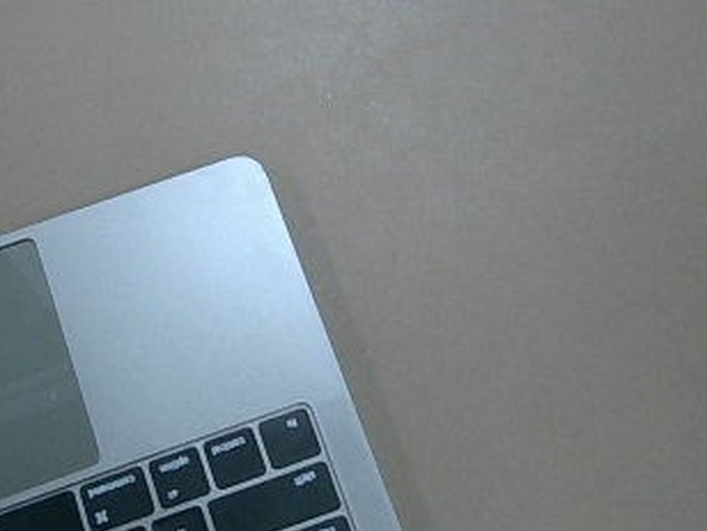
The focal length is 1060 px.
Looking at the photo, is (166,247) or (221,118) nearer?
(166,247)

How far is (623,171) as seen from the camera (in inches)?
15.18

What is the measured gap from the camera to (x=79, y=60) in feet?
1.304

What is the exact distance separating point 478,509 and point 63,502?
5.32 inches

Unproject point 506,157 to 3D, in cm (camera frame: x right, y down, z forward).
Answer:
(5.4, -3.8, 38.7)

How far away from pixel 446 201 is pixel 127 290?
4.57 inches

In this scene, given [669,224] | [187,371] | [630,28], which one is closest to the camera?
[187,371]

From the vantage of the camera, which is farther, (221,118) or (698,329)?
(221,118)

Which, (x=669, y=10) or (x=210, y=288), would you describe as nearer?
(x=210, y=288)

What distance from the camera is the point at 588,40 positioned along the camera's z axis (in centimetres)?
40.3

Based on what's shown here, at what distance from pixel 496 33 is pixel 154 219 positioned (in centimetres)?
14.4

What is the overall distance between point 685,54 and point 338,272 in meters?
0.150

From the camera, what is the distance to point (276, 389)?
348mm

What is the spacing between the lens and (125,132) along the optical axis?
1.273ft

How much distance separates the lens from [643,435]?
1.163ft

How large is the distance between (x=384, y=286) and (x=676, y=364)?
10.0cm

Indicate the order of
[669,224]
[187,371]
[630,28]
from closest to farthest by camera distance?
[187,371] → [669,224] → [630,28]

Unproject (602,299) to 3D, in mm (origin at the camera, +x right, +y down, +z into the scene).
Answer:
(84, 12, 370)

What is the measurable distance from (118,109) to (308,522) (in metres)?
0.167

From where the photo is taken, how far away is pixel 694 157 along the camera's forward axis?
0.388 metres

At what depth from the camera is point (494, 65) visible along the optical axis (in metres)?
0.399

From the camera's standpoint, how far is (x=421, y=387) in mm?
358

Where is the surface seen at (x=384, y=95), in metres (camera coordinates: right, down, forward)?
(0.011, -0.062, 0.394)
